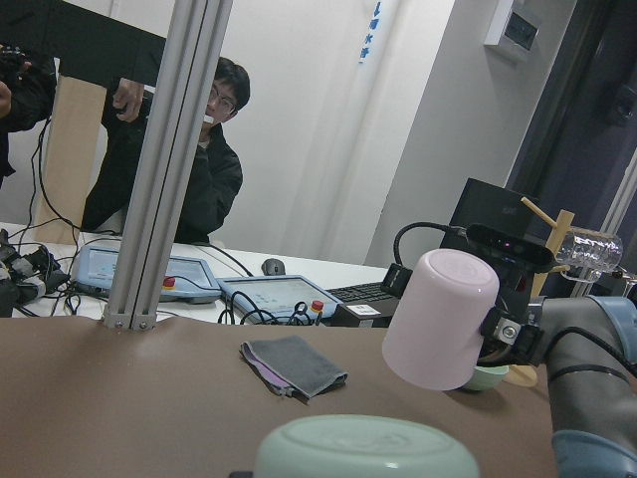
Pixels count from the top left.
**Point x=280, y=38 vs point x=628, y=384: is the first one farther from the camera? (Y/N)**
Y.

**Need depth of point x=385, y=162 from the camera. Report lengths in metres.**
Roughly 2.56 m.

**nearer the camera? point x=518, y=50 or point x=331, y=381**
Point x=331, y=381.

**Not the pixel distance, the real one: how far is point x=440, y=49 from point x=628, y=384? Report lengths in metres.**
Roughly 2.26 m.

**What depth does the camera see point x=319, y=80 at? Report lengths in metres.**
Roughly 2.73 m.

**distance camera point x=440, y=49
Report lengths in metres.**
Roughly 2.37 m.

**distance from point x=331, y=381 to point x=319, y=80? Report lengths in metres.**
Roughly 2.36 m.

